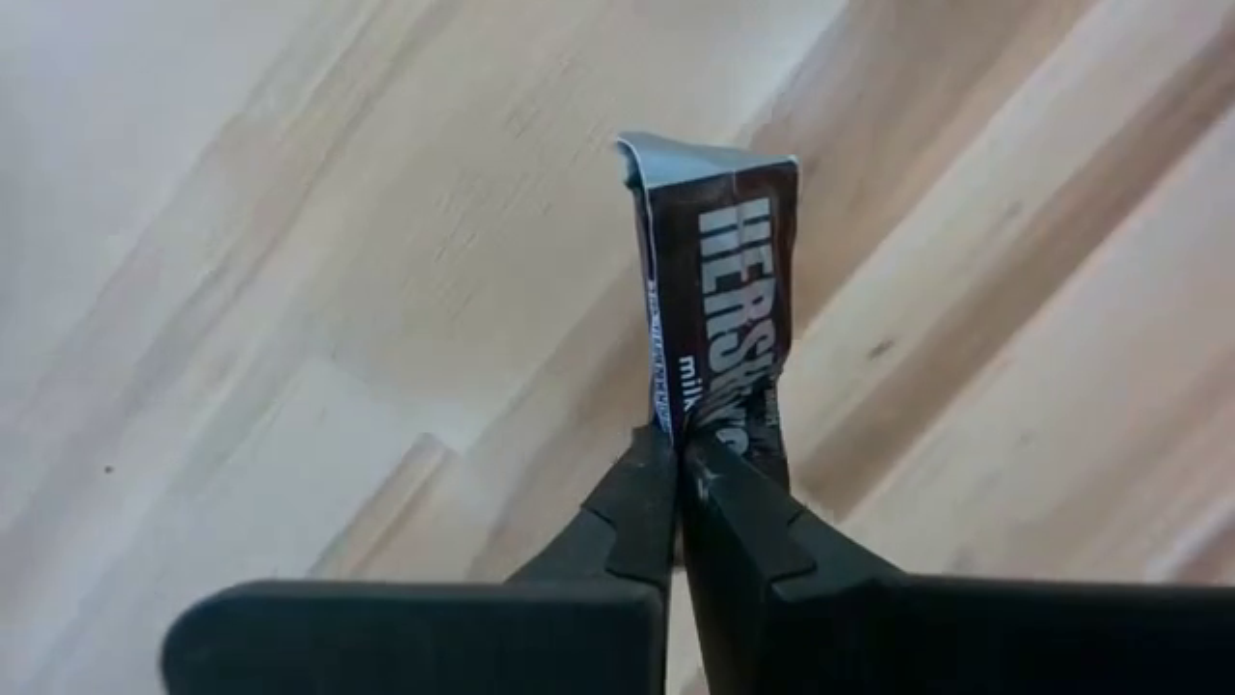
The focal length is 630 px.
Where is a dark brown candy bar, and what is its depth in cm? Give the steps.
Pixel: (714, 192)
Opposite edges: (697, 435), (708, 148)
Apparent size = sqrt((708 - 697)^2 + (435 - 148)^2) = 287 px
True size: about 4.3 cm
Depth = focal length * true size / apparent size = 630 * 4.3 / 287 = 9.4 cm
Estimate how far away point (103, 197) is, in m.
0.135
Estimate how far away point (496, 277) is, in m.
0.145
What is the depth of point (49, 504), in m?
0.149
